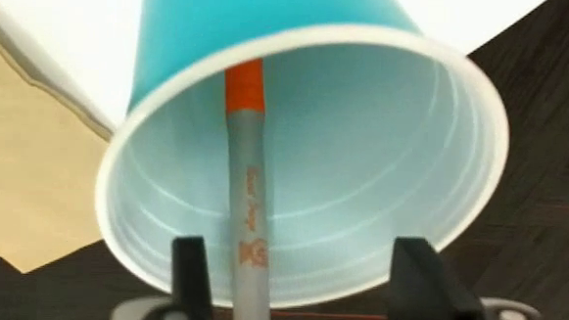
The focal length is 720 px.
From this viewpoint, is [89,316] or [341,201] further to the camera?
[89,316]

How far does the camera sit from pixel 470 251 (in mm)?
1705

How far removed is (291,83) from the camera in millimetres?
233

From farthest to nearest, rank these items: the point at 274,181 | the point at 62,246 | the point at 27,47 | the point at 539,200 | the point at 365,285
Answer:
1. the point at 539,200
2. the point at 62,246
3. the point at 27,47
4. the point at 274,181
5. the point at 365,285

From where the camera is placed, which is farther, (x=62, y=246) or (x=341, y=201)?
(x=62, y=246)

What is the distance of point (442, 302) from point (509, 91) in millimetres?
1270

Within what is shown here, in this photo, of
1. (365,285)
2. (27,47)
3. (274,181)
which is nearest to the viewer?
(365,285)

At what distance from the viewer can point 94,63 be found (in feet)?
0.908

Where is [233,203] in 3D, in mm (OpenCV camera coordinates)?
(-15, 12, 207)

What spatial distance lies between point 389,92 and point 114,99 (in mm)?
128

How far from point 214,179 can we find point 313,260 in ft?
0.127

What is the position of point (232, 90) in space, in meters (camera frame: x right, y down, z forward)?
(-0.016, -0.021, 0.221)

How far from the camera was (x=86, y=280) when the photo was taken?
1.580 metres

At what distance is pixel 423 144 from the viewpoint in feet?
0.653

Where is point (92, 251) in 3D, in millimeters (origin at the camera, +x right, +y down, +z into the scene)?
(-415, 197, 1509)

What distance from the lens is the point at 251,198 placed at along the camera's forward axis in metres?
0.206

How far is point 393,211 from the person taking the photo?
205 millimetres

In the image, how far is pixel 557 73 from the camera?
1344 millimetres

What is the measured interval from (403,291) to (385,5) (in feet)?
0.207

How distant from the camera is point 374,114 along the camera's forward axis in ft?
0.707

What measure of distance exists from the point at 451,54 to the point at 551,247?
169.8cm

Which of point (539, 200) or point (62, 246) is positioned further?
point (539, 200)

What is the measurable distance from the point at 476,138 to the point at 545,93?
127.3cm
